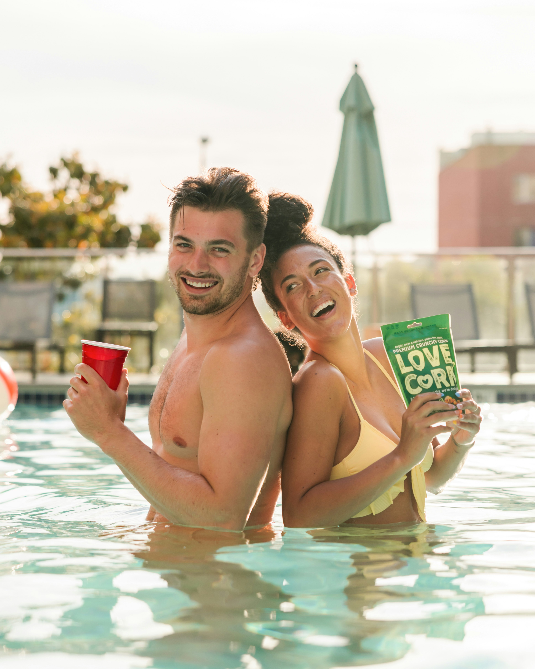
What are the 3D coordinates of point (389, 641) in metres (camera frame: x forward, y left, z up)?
(1.88, -0.33, -0.82)

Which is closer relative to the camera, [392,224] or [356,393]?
[356,393]

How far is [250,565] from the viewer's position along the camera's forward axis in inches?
97.6

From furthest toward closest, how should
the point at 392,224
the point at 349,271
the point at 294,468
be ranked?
the point at 392,224, the point at 349,271, the point at 294,468

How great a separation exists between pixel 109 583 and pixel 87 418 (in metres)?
0.55

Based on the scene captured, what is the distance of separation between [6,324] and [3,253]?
1518mm

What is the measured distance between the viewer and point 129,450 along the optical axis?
2.43 metres

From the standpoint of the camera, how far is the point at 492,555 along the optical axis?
107 inches

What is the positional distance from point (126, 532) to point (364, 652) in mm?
1504

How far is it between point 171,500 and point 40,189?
16.6 metres

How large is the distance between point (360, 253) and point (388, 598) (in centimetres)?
923

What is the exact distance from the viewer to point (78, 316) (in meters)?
11.2

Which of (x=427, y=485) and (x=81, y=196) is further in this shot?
(x=81, y=196)

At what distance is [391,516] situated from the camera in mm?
2945

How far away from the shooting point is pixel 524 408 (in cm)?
871

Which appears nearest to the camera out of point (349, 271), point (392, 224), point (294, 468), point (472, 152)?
point (294, 468)

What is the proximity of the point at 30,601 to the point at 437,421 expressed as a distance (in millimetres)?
1426

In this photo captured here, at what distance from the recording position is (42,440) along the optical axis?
20.7 feet

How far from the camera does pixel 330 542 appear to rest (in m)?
2.75

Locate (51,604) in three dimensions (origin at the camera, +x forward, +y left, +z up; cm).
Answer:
(218, 67, -83)

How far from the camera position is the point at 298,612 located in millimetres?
2082

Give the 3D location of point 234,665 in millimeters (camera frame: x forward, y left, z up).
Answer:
(1730, 82, -813)

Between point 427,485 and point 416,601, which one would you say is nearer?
point 416,601
